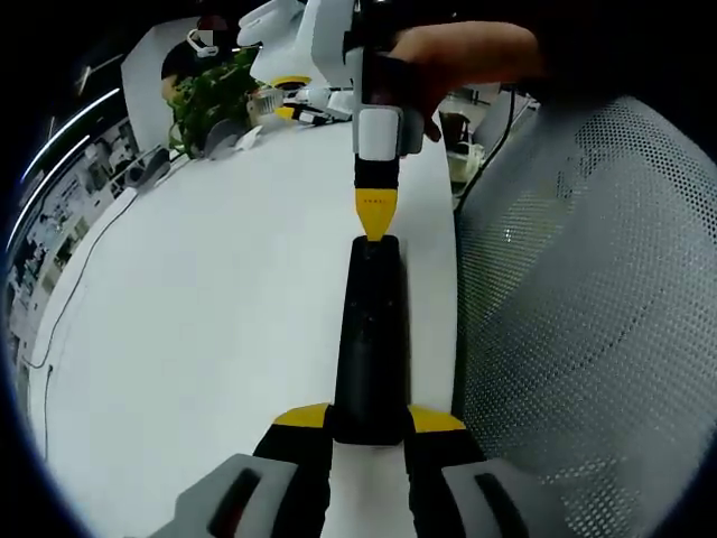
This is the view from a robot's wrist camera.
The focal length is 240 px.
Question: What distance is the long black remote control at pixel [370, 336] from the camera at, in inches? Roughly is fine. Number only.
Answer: 5

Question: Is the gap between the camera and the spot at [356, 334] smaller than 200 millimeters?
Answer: yes

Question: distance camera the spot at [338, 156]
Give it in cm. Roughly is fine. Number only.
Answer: 32

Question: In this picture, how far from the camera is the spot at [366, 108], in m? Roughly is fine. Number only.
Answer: 0.10

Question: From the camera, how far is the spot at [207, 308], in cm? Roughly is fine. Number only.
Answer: 16

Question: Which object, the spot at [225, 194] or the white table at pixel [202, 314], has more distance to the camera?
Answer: spot at [225, 194]

